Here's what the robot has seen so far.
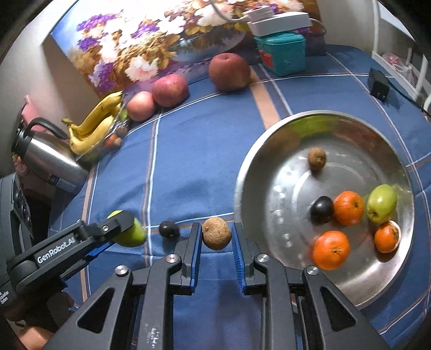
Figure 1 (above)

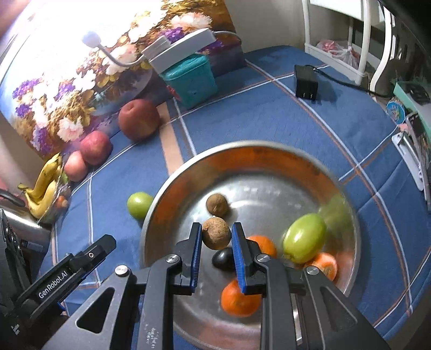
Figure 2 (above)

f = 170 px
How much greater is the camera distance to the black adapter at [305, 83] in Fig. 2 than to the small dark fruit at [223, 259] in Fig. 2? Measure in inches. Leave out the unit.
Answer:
2
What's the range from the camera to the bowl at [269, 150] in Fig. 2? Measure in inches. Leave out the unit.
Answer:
7
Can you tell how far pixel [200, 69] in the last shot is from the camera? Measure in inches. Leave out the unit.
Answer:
9
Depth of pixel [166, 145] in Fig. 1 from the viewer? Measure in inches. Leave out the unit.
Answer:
11
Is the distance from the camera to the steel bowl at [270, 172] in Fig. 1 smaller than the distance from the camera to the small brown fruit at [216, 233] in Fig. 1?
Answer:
No
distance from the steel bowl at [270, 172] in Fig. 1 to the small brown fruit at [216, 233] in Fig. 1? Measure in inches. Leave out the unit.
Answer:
4
